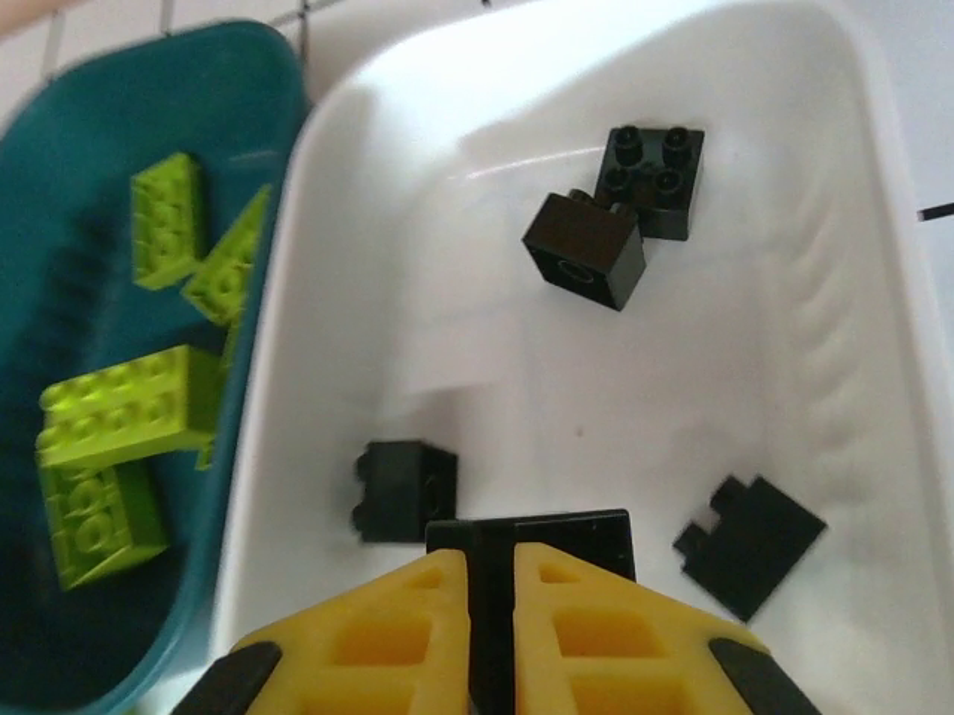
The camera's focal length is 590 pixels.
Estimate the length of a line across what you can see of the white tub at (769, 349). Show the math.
Real size ≈ 16.5 cm
Opposite edges: (266, 301), (942, 371)
Size in the image = √((942 − 266)² + (371 − 301)²) = 680 px
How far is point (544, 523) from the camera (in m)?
0.096
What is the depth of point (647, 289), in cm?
20.2
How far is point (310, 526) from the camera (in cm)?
17.7
